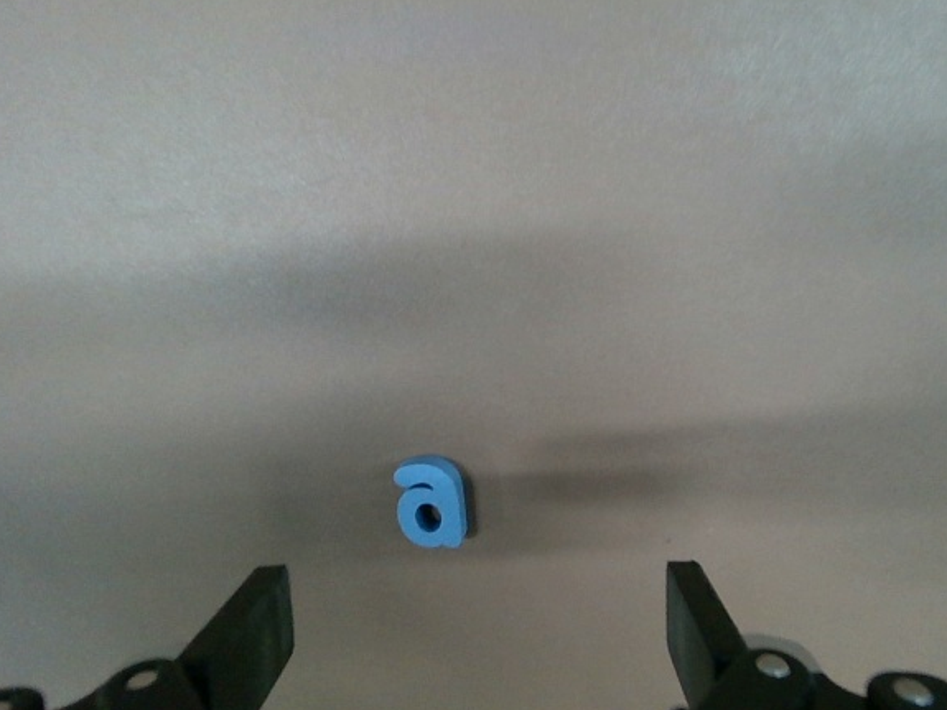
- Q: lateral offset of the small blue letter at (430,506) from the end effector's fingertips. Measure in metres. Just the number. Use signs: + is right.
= -0.023
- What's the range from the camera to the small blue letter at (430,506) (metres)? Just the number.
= 0.238
